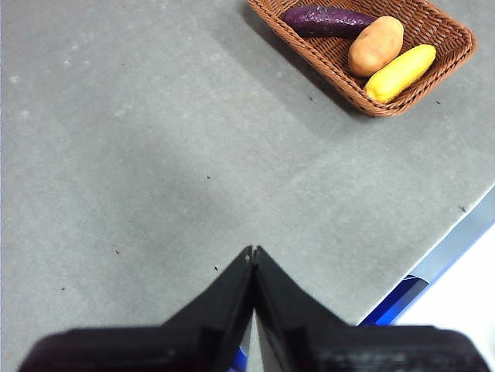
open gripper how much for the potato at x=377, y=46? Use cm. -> 6.1
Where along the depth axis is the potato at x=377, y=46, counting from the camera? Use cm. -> 48.3
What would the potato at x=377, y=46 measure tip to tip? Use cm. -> 9.3
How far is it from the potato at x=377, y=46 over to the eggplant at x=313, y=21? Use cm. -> 10.2
